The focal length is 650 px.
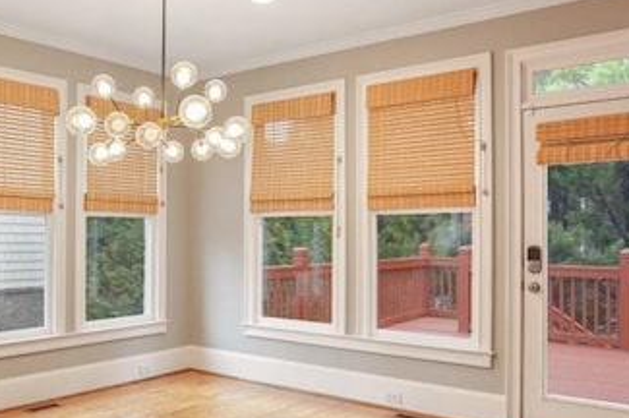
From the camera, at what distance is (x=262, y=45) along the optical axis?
18.0ft

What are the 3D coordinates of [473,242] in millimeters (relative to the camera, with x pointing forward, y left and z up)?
(4832, -1087, -246)

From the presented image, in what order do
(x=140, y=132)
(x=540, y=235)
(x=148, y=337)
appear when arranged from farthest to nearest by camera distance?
1. (x=148, y=337)
2. (x=540, y=235)
3. (x=140, y=132)

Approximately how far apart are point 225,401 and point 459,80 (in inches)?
117

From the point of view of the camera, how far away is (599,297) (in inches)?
174

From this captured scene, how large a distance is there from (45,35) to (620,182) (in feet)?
13.6

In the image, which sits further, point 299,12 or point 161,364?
point 161,364

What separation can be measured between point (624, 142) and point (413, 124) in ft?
4.53

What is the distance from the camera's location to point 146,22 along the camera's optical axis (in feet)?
15.5

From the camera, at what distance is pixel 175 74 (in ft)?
10.5

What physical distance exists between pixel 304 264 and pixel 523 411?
2.02 metres

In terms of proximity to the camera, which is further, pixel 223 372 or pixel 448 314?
pixel 223 372

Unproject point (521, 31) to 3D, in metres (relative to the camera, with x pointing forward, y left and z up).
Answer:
(4.71, -1.35, 1.18)

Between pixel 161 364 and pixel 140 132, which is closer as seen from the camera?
pixel 140 132

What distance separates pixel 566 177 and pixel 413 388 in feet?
6.00

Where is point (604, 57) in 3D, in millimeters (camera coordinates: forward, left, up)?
(4478, -1775, 944)

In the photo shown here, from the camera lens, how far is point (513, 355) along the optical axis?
15.2 feet

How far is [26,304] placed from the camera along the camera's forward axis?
15.6ft

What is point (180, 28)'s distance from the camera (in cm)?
490

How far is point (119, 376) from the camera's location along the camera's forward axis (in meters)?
5.40

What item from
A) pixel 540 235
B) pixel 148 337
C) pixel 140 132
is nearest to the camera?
pixel 140 132

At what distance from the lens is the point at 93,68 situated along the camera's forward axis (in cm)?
529

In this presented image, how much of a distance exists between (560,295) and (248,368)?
2.67 m
